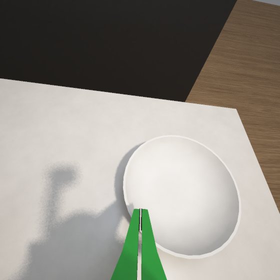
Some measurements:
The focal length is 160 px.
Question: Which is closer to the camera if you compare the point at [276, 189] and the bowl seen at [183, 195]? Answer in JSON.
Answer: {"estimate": "bowl seen at [183, 195]"}

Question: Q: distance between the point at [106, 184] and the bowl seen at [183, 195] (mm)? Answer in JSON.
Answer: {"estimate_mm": 122}

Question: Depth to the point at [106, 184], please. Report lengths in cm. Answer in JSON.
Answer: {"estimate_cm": 24.4}

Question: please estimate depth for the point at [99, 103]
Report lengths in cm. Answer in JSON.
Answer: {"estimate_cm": 33.2}

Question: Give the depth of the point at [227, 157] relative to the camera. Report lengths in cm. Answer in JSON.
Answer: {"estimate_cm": 30.3}

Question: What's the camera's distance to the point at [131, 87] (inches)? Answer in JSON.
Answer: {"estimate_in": 27.6}

